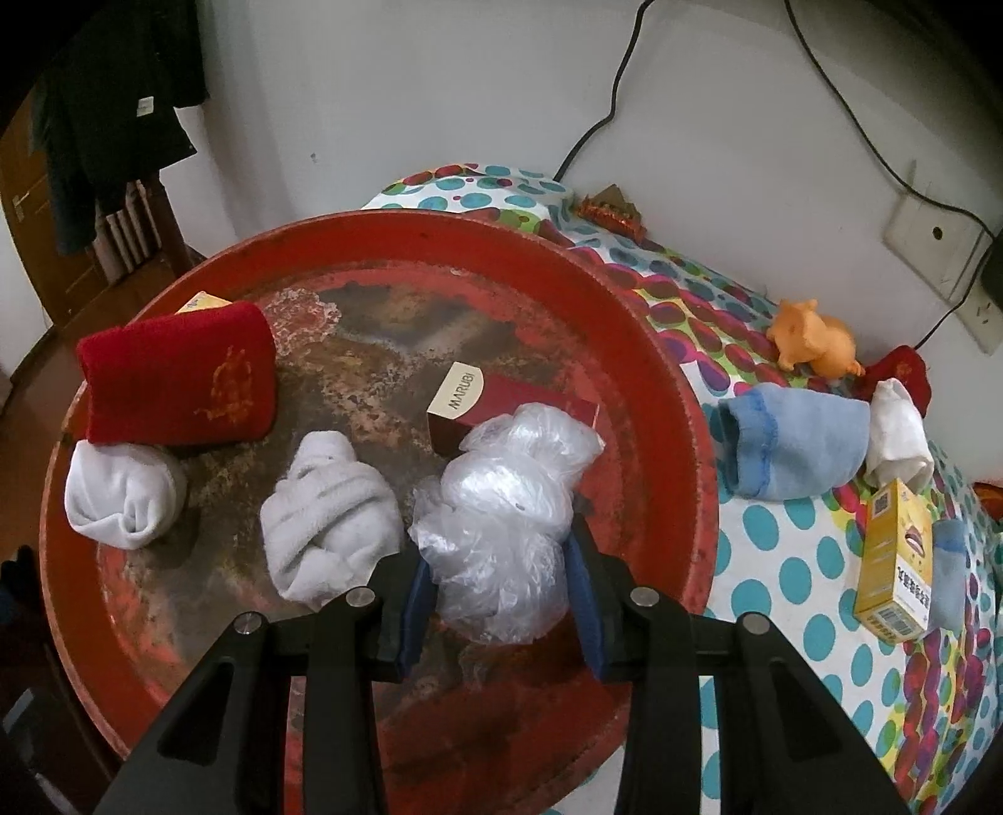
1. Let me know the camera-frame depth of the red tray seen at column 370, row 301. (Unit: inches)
8.7 inches
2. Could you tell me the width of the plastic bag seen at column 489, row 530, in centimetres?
4.5 centimetres
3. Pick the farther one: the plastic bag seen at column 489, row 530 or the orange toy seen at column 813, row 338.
the orange toy
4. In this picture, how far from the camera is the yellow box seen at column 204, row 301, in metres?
0.173 metres
